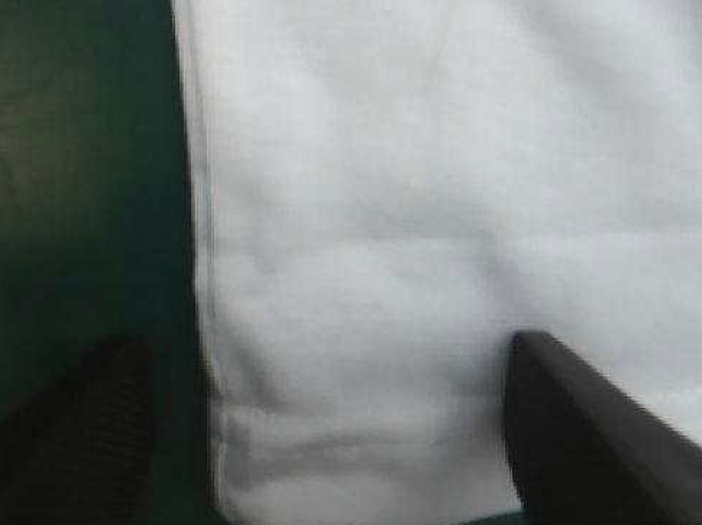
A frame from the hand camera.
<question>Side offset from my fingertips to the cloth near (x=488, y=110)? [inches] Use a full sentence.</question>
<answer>The left-right offset of the cloth with respect to the end effector is 0.9 in right.</answer>
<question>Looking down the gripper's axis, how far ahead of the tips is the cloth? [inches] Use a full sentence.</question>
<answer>Counting only the direction the gripper points, the cloth is ahead of the jaw tips by 0.3 in.</answer>
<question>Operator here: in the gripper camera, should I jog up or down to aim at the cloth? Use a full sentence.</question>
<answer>The gripper, to aim squarely at the cloth, must move in the image up.</answer>
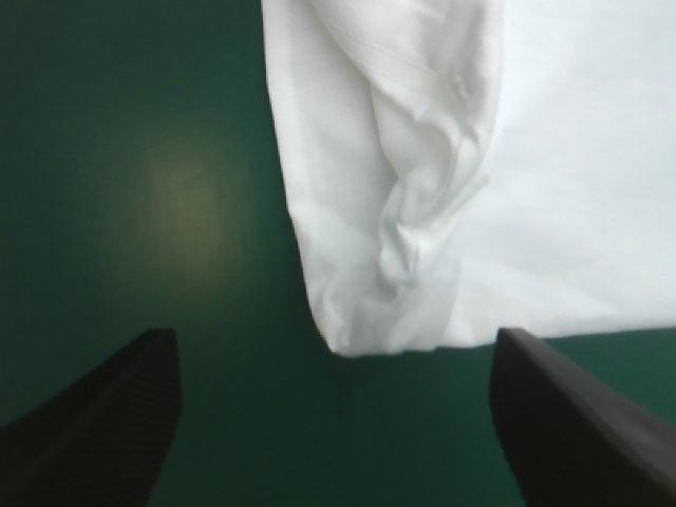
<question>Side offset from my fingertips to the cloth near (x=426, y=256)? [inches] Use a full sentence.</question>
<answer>The left-right offset of the cloth with respect to the end effector is 1.0 in right.</answer>
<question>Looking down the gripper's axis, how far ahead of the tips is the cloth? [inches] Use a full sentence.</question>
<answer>Counting only the direction the gripper points, the cloth is ahead of the jaw tips by 1.4 in.</answer>
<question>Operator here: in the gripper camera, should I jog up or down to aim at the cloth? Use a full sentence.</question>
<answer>The gripper, to aim squarely at the cloth, must move in the image up.</answer>
